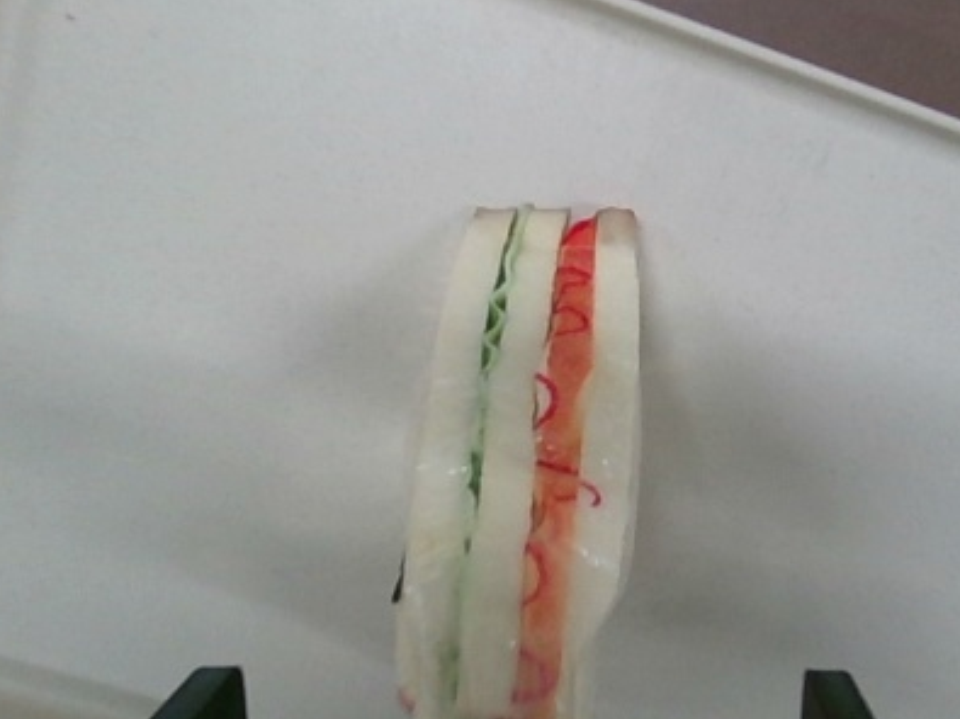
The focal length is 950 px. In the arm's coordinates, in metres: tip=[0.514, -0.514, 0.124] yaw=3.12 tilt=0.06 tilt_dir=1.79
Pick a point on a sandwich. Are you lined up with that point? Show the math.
Sandwich: at (518, 518)
Spot straight below the gripper: (542, 577)
Error right in the image ~ -0.005 m
Error up in the image ~ 0.013 m
Image right, in the arm's axes = (cos(yaw), sin(yaw)) = (cos(3.12), sin(3.12)) = (-1.000, 0.022)
Image up, in the arm's axes = (-sin(yaw), cos(yaw)) = (-0.022, -1.000)
Move = error right * image right + error up * image up = -0.005 * (-1.000, 0.022) + 0.013 * (-0.022, -1.000) = (0.005, -0.013) m
Target = tip + move = (0.514, -0.514) + (0.005, -0.013) = (0.519, -0.527) m
Distance to move = sqrt(0.005**2 + (-0.013)**2) = 0.014 m
Lined up (within 0.02 m)? 0.014 < 0.02, so yes
